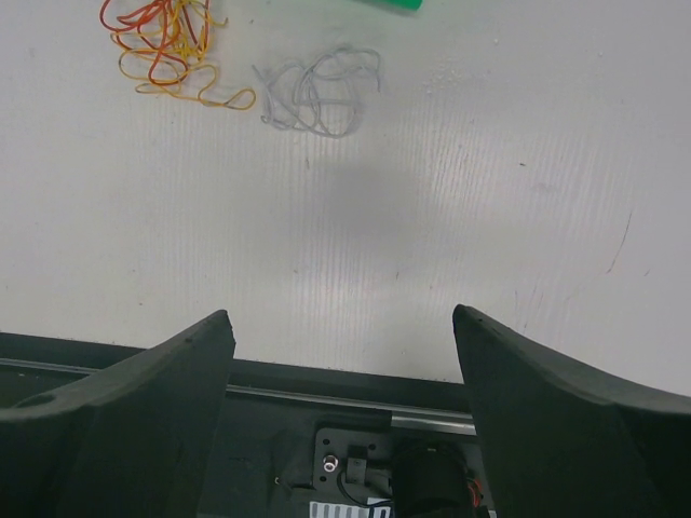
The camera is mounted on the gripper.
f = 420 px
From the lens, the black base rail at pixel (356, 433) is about 14.6 in away.
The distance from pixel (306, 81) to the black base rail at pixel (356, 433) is 11.4 in.
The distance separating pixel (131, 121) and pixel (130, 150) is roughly 0.8 in.
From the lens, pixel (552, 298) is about 12.9 in away.
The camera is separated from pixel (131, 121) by 12.1 in.
